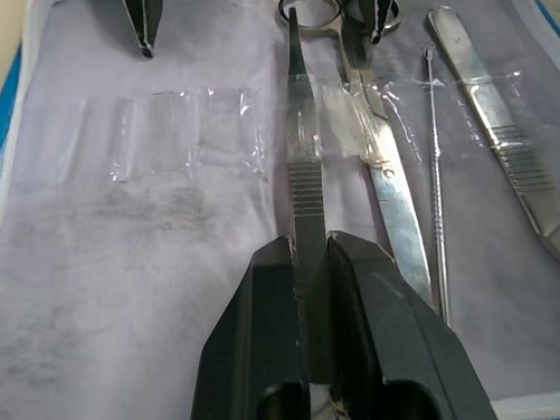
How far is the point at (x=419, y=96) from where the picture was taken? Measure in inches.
Around 5.2in.
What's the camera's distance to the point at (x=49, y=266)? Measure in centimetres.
10.2cm, roughly.
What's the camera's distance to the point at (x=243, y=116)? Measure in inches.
It's roughly 5.1in from the lens.
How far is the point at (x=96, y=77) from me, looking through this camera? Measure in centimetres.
I'd estimate 13.5cm.
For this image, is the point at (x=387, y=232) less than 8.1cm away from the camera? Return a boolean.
False
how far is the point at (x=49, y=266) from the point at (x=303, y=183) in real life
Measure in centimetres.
Estimated: 6.4cm.
